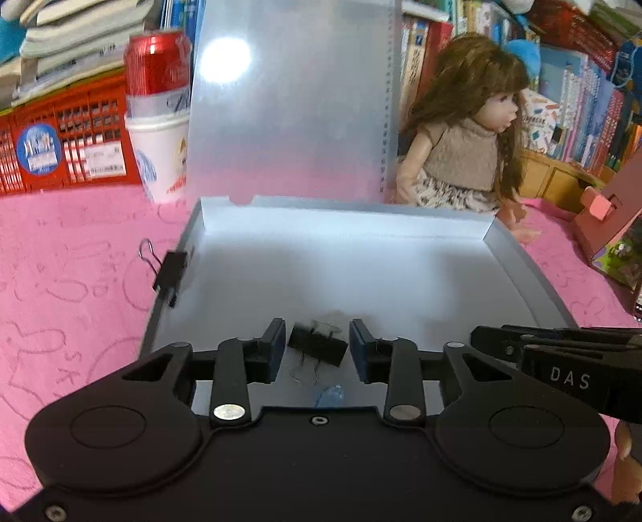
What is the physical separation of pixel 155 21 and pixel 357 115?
0.860 feet

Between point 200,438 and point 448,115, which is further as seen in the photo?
point 448,115

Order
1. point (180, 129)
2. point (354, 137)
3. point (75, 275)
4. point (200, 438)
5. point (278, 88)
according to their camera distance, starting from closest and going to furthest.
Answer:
point (200, 438), point (75, 275), point (180, 129), point (278, 88), point (354, 137)

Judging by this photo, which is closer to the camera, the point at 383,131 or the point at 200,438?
the point at 200,438

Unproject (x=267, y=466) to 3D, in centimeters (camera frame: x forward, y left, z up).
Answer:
(4.4, 1.0, -3.9)

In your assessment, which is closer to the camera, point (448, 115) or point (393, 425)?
point (393, 425)

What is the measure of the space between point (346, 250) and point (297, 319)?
85 millimetres

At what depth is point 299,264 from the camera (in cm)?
23.9

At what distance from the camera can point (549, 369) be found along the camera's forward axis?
9.6 centimetres

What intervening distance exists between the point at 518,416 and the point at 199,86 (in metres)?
0.329

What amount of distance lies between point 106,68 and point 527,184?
630 millimetres

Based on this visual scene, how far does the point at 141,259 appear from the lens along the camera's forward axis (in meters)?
0.225

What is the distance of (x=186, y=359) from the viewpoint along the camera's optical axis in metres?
0.081

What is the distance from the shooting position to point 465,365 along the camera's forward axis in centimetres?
7.7

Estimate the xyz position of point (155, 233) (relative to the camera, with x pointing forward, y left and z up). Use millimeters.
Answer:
(254, 156, 19)

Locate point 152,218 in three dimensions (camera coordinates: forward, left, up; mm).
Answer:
(271, 171, 35)

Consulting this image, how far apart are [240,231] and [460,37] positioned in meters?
0.322

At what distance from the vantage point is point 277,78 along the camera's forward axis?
27.3 cm

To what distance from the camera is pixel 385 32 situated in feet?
0.903

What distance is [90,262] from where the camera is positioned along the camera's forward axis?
0.211m

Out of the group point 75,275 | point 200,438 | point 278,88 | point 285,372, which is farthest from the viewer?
point 278,88

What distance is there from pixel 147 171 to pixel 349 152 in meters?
0.218

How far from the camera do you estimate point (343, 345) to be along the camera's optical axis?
172 mm
